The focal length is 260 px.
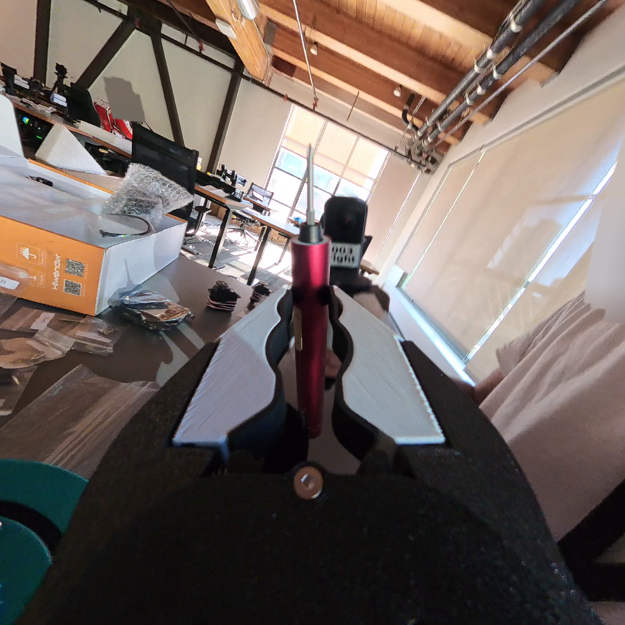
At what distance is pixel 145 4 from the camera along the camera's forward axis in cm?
472.2

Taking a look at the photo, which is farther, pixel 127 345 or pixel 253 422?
pixel 127 345

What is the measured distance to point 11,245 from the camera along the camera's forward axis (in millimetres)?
267

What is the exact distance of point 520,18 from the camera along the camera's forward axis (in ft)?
6.62

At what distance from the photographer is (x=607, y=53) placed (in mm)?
2086

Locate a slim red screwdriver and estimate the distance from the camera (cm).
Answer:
[311, 324], 14.7 cm

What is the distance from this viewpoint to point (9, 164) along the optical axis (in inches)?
18.13

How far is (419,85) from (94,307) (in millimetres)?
5038

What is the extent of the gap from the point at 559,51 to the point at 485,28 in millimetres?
737

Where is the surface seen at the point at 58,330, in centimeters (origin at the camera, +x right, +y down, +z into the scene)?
(-26.1, 1.9, 27.0)

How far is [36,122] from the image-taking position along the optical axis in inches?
125.14

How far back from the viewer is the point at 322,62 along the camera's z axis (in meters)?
4.51

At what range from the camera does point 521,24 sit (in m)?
2.06

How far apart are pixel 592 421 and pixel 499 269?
9.166 feet

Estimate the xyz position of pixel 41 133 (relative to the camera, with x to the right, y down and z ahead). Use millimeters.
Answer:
(-3330, -2194, 3223)

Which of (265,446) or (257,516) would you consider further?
(265,446)

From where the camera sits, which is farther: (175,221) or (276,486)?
(175,221)

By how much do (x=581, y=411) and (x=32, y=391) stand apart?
0.45m
